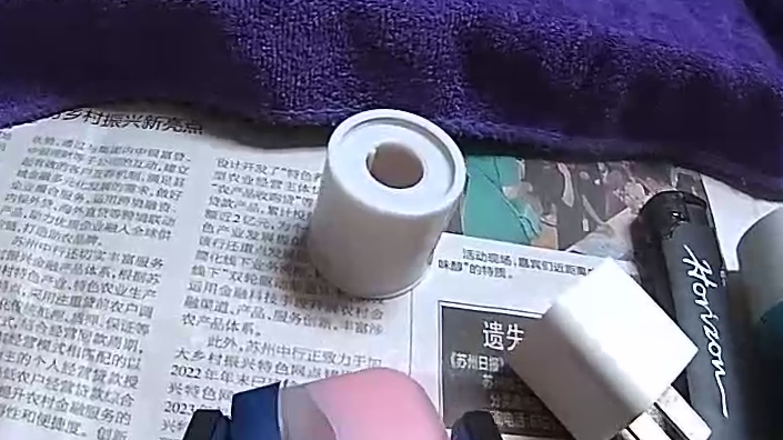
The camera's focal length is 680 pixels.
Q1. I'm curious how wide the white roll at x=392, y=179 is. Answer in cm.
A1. 2.6

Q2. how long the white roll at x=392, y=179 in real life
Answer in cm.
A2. 4.0

